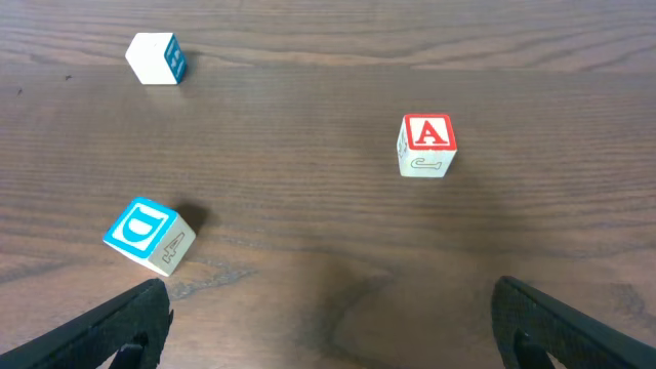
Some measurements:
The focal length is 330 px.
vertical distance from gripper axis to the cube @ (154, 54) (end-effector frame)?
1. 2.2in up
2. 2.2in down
1

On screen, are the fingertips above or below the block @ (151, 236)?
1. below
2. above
1

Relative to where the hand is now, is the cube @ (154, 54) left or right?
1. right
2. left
2

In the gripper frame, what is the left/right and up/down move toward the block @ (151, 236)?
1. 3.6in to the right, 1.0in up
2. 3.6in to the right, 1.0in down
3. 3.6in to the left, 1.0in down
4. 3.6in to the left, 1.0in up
3

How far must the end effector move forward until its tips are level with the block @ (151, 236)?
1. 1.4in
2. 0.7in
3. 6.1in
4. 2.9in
4

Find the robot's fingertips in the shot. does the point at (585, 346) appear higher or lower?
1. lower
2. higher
1

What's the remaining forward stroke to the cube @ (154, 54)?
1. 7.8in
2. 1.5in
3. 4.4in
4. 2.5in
1

